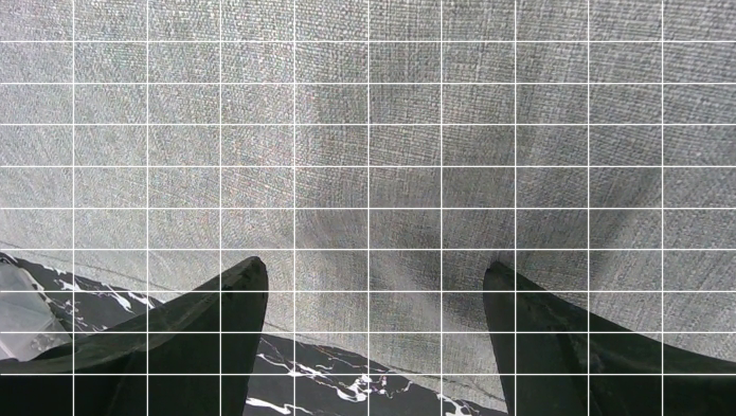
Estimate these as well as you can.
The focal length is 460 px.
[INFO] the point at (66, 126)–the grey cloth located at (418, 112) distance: 145 millimetres.
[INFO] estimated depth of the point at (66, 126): 183 millimetres.
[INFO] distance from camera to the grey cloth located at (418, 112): 124 millimetres.
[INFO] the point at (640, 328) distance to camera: 140 millimetres.
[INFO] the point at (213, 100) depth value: 148 millimetres.
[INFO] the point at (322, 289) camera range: 186 millimetres.
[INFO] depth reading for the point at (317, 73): 128 millimetres.
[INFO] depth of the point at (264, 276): 147 millimetres.
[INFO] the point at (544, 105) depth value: 110 millimetres.
